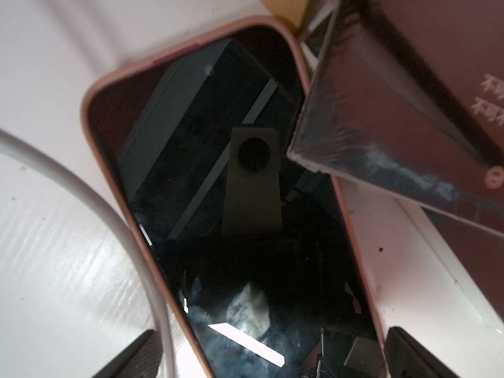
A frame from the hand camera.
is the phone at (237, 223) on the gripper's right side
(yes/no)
no
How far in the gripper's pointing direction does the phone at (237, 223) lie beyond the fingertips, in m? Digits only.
0.015
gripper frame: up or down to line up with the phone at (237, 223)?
up
